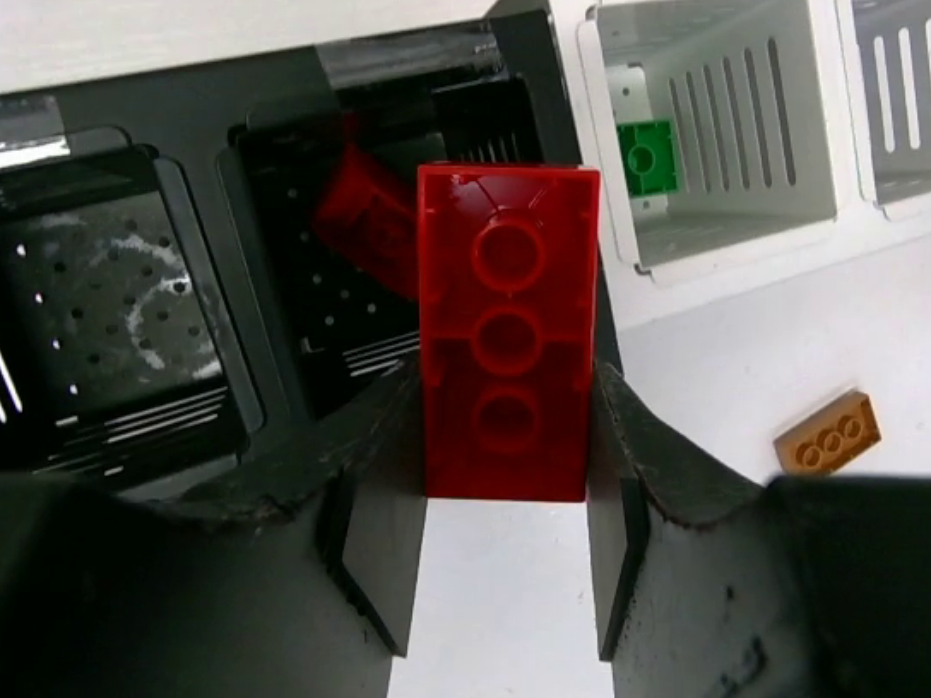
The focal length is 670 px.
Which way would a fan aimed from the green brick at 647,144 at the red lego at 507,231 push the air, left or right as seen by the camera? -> left
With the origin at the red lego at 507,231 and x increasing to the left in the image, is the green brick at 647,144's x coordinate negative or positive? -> negative
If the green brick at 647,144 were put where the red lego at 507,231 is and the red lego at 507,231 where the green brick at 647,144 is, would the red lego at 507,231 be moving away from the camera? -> yes
